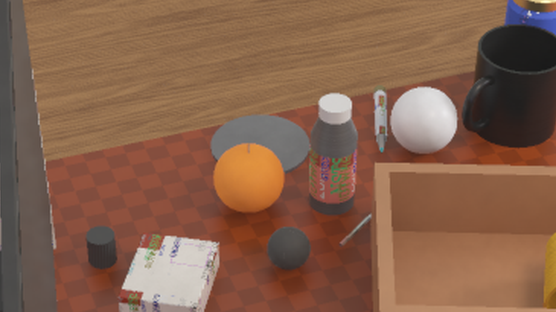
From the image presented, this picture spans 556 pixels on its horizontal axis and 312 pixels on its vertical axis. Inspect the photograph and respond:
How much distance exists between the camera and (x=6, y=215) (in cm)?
67.3

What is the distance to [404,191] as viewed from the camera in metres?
1.295

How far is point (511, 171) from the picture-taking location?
4.210 ft

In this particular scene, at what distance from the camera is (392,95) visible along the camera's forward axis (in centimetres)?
150.4

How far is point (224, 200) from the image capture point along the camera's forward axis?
1329mm

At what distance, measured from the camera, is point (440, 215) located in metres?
1.312

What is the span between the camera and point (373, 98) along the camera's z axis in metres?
1.499
